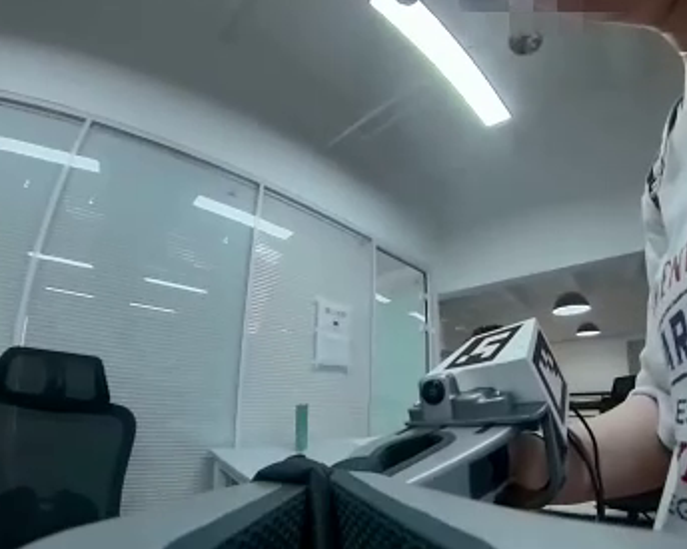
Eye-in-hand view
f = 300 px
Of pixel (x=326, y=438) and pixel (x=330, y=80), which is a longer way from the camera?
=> pixel (x=330, y=80)
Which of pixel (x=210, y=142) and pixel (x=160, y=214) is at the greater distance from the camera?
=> pixel (x=210, y=142)
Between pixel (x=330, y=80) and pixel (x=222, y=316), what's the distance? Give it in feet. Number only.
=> 6.3
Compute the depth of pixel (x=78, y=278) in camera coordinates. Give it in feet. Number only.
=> 3.5
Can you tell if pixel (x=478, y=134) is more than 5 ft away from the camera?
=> Yes.
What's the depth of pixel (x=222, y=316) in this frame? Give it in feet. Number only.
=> 4.9
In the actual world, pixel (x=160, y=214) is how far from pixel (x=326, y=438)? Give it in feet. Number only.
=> 5.3
